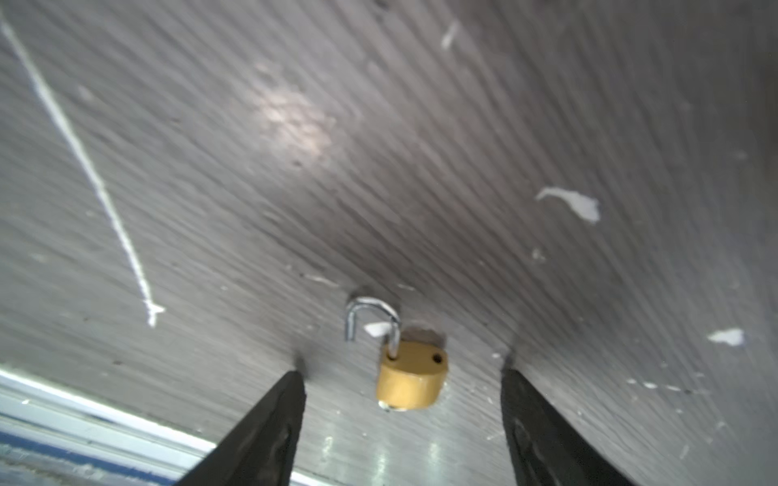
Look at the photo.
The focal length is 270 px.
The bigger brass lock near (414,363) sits 1.8 centimetres from the gripper's fingertips.
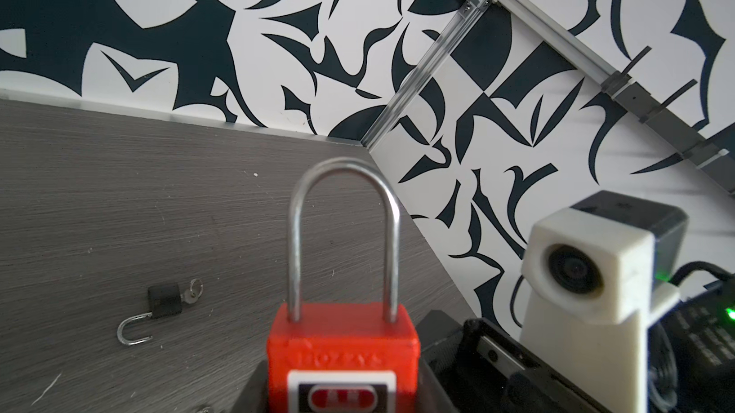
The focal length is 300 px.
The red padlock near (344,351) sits 2.6 centimetres from the gripper's fingertips.
